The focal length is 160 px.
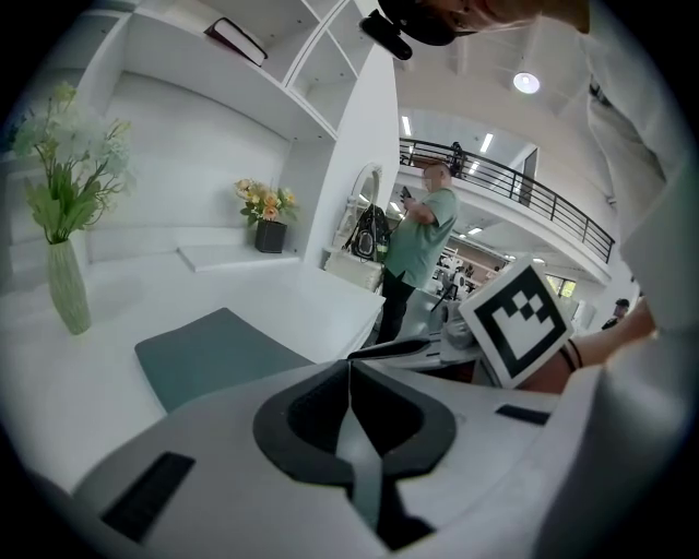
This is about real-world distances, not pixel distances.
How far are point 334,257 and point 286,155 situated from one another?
76.4 centimetres

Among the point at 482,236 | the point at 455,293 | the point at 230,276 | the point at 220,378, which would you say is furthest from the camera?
the point at 482,236

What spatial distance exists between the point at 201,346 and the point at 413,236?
3.913 ft

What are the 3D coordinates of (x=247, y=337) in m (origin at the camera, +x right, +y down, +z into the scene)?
(-0.152, 0.088, 0.217)

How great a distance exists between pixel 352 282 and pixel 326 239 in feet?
1.29

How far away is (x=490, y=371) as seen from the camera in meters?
0.07

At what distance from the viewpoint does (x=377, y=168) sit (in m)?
1.41

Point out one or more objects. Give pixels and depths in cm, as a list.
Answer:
- notebook (213, 354): 16.7 cm

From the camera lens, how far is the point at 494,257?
14.628ft

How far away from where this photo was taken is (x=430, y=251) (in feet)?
3.54

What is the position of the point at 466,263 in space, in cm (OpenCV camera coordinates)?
(382.6, -51.7, 469.7)

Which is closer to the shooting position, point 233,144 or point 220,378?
point 220,378

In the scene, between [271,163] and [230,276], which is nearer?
[230,276]

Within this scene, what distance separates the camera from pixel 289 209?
1.590ft

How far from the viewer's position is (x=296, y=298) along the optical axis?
39.4 cm

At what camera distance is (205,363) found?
0.15 metres

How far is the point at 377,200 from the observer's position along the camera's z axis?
1739 millimetres

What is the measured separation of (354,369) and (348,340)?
225 mm
